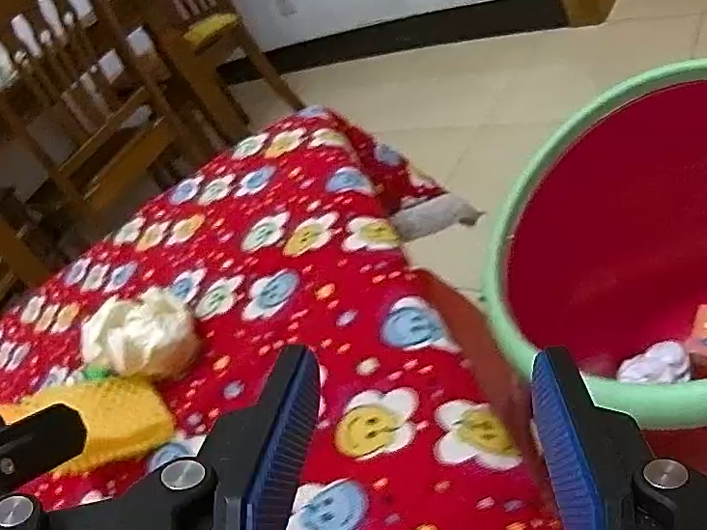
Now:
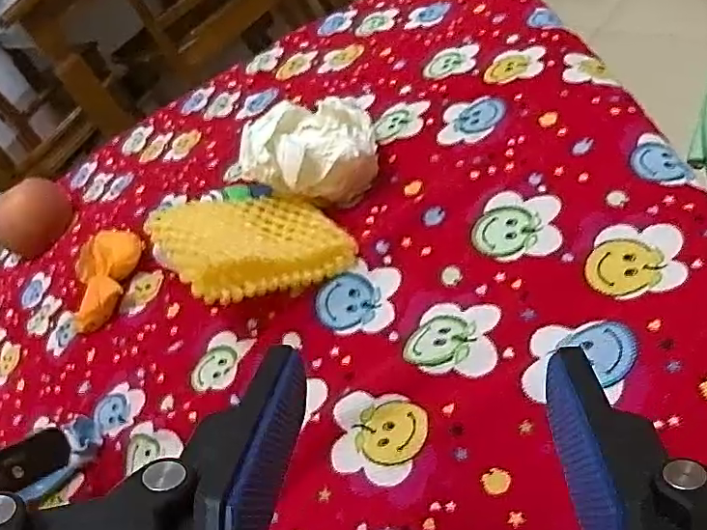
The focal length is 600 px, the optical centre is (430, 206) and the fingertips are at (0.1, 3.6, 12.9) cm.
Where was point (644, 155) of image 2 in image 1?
[396, 322]
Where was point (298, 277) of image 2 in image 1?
[132, 449]
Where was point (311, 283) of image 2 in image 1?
[146, 451]
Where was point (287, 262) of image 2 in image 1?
[120, 439]
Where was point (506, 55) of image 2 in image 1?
[305, 224]
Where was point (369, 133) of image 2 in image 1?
[181, 319]
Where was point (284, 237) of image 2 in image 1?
[121, 416]
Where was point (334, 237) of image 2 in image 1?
[156, 415]
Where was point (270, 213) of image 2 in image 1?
[114, 393]
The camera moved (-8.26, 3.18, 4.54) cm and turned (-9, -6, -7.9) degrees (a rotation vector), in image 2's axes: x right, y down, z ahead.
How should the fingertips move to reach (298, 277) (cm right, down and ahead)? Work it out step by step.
Same point in image 1: (132, 449)
Lens distortion: too large to triangulate
Depth by eye: about 24.7 cm
Right of the camera = (x - centre x) * depth / focal length = (298 - 430) * 24.7 / 600 = -5.4 cm
Down from the camera = (y - centre y) * depth / focal length = (277 - 206) * 24.7 / 600 = 2.9 cm
From the fingertips = (right, down, depth) - fingertips = (-5.4, 2.9, 24.7) - (0.1, 3.6, 12.9) = (-5.5, -0.7, 11.8) cm
Would the fingertips close on that exact spot? no
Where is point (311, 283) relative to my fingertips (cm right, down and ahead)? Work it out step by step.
Same point in image 1: (146, 451)
Lens distortion: too large to triangulate
Depth by eye: about 26.2 cm
Right of the camera = (x - centre x) * depth / focal length = (311 - 430) * 26.2 / 600 = -5.2 cm
Down from the camera = (y - centre y) * depth / focal length = (283 - 206) * 26.2 / 600 = 3.4 cm
From the fingertips = (right, down, depth) - fingertips = (-5.2, 3.4, 26.2) - (0.1, 3.6, 12.9) = (-5.3, -0.2, 13.3) cm
Would the fingertips close on that exact spot? no
